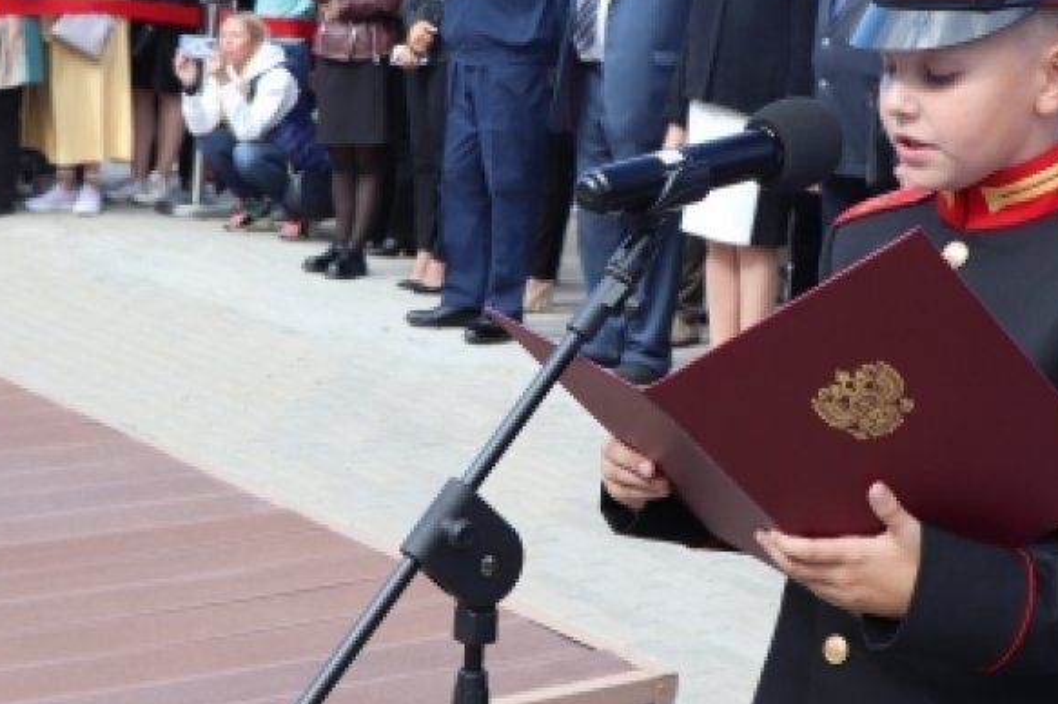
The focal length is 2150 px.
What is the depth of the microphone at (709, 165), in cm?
229.7
